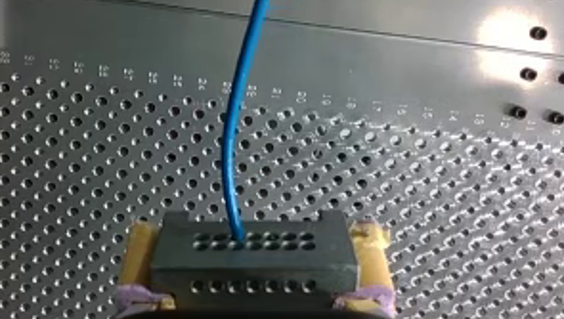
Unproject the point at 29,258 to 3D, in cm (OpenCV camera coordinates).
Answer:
(-22.4, 8.8, 50.0)

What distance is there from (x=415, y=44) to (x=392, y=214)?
0.140 meters

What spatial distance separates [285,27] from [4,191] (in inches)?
10.87

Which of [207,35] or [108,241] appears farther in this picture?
[108,241]

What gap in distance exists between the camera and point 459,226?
48.8 centimetres

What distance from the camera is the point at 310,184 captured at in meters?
0.479

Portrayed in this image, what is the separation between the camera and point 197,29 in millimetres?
443

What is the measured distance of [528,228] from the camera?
492 mm

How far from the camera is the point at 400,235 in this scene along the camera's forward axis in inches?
19.43

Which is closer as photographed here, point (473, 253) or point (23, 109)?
point (23, 109)

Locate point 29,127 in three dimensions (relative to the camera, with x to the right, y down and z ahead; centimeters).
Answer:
(-20.9, -2.7, 46.6)

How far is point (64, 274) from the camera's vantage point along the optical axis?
50.4 centimetres

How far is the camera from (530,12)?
438mm

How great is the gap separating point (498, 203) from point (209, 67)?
259mm

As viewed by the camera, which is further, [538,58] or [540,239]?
[540,239]

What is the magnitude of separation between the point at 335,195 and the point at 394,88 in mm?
99

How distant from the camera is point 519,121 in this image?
0.462 m

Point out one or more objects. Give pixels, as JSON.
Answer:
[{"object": "blue cable", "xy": [241, 79]}, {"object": "black connector", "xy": [253, 260]}]
